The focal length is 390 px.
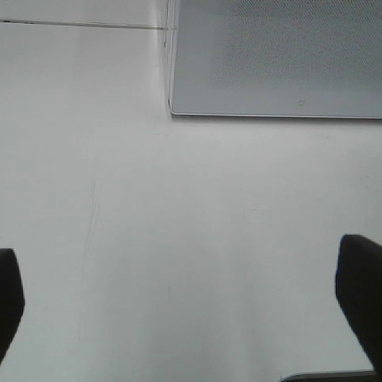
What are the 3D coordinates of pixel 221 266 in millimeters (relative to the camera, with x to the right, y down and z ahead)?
(33, 81, 429)

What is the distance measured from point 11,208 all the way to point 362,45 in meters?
0.47

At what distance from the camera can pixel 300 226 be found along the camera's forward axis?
0.47 m

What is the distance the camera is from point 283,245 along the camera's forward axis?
452 millimetres

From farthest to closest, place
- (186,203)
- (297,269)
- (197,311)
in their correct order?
(186,203)
(297,269)
(197,311)

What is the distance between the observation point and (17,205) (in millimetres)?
453

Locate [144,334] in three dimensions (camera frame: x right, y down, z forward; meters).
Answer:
(-0.044, 0.135, 0.378)

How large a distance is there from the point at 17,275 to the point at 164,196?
361 mm

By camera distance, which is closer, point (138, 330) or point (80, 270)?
point (138, 330)

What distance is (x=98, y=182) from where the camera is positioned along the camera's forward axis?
0.48 metres

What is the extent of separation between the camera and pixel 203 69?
1.638 ft

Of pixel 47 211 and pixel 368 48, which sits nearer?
pixel 47 211

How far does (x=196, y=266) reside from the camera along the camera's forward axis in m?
0.42

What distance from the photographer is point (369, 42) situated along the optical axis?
0.49 metres

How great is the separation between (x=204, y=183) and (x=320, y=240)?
0.15 metres

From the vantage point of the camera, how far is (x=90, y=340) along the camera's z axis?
370 mm

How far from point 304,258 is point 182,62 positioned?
27.5cm
